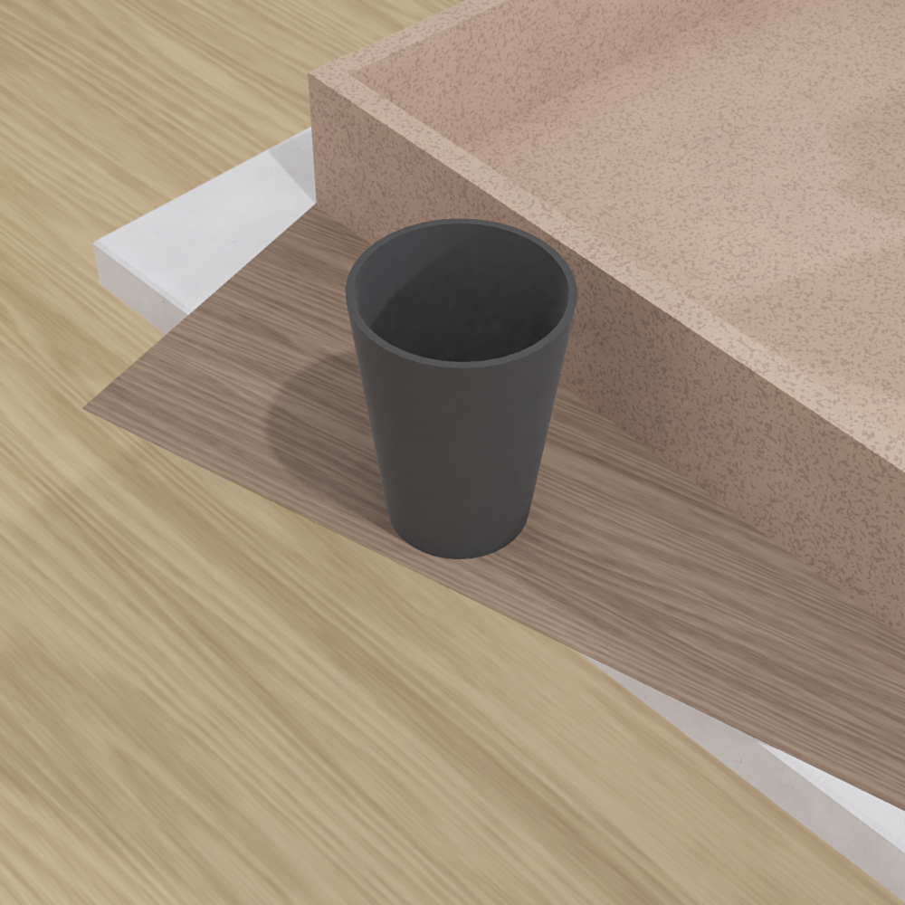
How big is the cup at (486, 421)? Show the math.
Actual size: about 13.0 cm
Endpoints: (446, 219), (510, 542)
Size in the image = sqrt((510 - 446)^2 + (542 - 219)^2) = 329 px
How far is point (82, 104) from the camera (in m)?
2.021
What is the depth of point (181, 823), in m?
1.302
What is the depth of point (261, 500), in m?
1.550
